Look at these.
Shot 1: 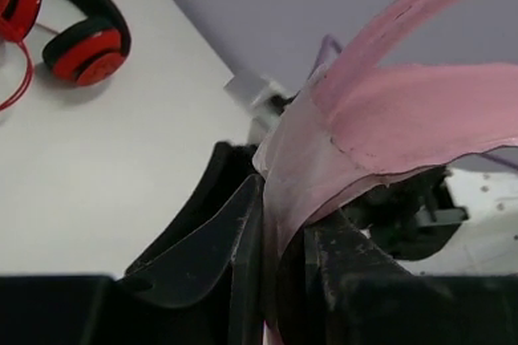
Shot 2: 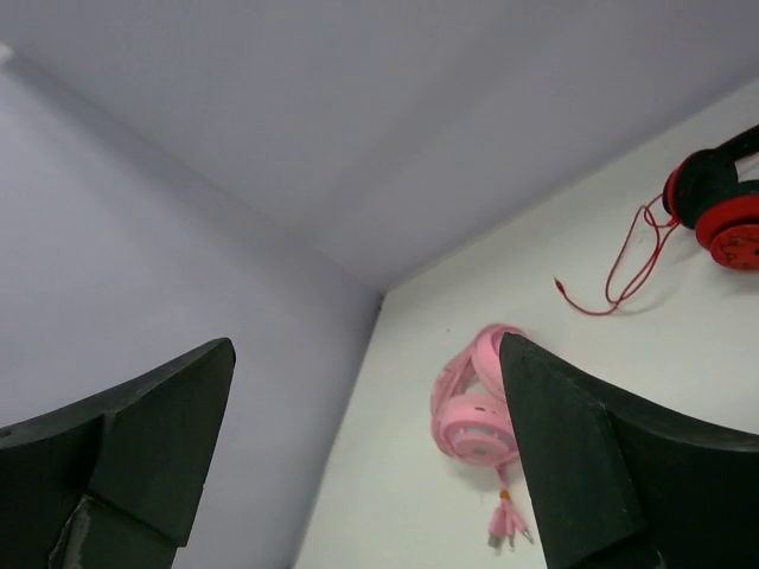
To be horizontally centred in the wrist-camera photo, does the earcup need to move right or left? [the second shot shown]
left

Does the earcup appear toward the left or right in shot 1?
left

